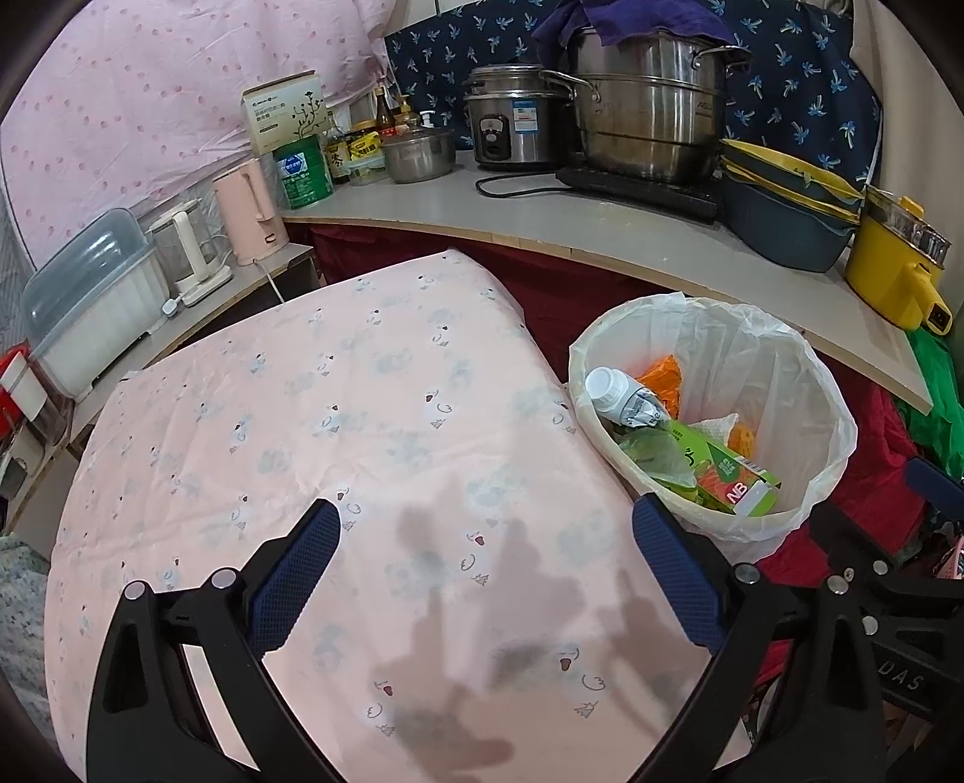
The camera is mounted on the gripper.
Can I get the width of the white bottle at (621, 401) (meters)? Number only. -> 0.037
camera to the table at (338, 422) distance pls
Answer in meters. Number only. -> 0.289
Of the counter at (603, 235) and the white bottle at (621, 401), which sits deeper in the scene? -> counter
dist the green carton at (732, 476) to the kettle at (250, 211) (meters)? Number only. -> 0.966
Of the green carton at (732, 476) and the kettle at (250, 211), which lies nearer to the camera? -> green carton
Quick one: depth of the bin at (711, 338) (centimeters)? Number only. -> 33.3
